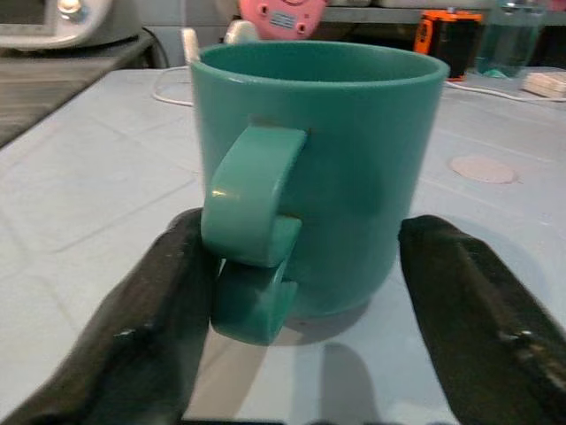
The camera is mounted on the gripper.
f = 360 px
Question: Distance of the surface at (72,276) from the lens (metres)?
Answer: 0.171 metres

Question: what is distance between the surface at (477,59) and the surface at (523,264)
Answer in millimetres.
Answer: 497 millimetres

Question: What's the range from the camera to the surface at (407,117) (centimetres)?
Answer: 9.9 centimetres

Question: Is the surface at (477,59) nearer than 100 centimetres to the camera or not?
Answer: Yes

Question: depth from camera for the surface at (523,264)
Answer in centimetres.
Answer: 18.5 centimetres

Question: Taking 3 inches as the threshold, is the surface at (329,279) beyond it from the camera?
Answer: Yes

